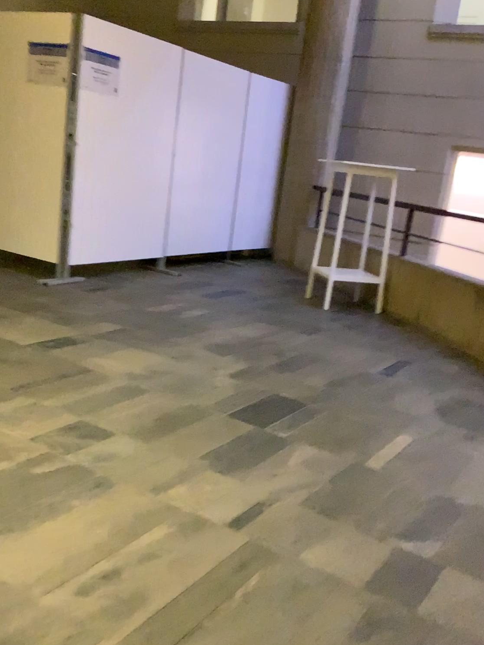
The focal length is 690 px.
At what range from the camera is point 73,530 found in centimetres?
200

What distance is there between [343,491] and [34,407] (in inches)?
51.4

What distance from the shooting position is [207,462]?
8.40ft

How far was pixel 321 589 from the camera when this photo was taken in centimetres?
188

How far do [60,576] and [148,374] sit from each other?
5.65ft

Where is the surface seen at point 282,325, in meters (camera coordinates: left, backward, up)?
(-0.28, -4.82, -0.02)

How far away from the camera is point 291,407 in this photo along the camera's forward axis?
10.8ft

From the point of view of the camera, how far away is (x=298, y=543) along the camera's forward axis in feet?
6.85

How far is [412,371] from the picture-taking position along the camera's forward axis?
412 centimetres

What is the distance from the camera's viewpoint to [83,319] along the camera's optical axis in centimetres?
432

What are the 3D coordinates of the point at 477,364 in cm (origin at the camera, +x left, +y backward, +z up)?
(-154, -451, -28)

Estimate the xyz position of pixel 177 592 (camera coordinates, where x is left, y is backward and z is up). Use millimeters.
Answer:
(166, -1781, -699)

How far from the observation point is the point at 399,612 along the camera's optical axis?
72.0 inches

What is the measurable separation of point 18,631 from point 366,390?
2417mm

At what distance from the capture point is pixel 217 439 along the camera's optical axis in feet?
9.12

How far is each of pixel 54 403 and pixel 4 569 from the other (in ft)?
3.89
